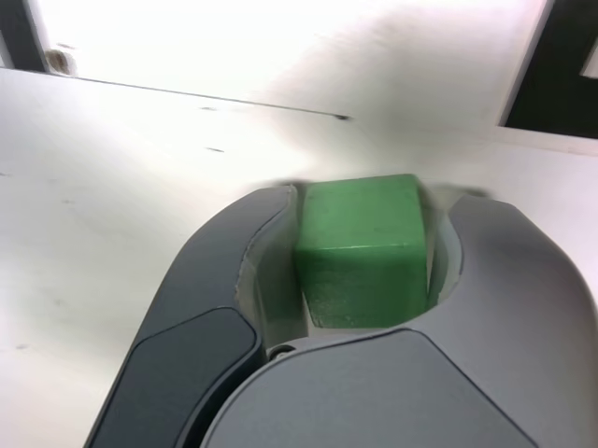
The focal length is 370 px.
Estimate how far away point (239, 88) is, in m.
0.132
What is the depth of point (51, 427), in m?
0.327
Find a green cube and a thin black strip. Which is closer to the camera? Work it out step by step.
Green cube: pixel (360, 251), depth ≈ 11.1 cm
Thin black strip: pixel (17, 27), depth ≈ 13.5 cm
Compare the depths: 11.1 < 13.5
Closer to the camera: green cube
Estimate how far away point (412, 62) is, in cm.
11.7
